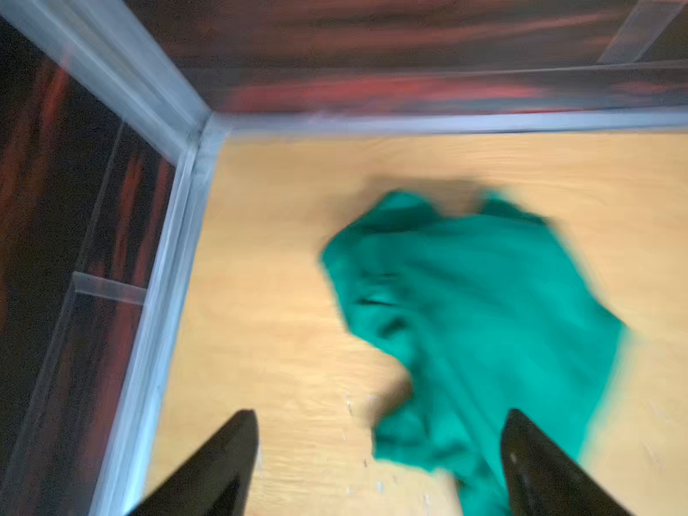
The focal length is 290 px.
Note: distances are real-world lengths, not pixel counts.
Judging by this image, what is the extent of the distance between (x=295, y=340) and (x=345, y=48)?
254 millimetres

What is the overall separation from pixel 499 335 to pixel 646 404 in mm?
162

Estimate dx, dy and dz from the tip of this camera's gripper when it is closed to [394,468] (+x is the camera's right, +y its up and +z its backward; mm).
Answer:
(35, -108, -137)

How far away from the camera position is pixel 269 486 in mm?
243

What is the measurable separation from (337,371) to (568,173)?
29.1cm

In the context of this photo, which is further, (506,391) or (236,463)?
(506,391)

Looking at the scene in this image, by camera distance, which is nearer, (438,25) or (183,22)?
(438,25)

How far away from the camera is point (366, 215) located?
288mm

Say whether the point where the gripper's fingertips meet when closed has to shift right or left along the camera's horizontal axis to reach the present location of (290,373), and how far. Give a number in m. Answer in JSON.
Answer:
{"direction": "left", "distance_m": 0.054}

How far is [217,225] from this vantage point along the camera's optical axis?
0.320m

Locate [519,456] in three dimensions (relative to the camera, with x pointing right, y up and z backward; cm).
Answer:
(5.0, -5.3, -7.8)

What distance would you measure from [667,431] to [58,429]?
1.639 ft

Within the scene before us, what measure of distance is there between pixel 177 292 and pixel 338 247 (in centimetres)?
17.3

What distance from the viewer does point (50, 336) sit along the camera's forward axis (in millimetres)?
259

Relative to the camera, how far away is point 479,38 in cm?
23.6

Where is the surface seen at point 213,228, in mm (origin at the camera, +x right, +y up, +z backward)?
(-137, 29, -320)

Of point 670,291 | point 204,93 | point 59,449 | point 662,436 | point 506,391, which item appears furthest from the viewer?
point 204,93

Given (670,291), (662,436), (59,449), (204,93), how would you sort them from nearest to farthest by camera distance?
(662,436) < (670,291) < (59,449) < (204,93)

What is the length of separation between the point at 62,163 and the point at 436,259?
0.316 metres

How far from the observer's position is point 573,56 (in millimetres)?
237

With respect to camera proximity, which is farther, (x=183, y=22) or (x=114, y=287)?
(x=114, y=287)

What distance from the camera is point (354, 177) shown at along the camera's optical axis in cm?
30.9

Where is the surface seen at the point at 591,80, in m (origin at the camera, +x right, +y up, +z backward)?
(0.234, 0.156, -0.253)

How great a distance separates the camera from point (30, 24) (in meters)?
0.235

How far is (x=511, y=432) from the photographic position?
0.082 metres

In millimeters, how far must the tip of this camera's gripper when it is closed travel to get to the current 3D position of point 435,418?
118

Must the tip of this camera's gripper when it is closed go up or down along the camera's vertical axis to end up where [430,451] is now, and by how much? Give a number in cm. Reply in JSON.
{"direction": "down", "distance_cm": 7.6}
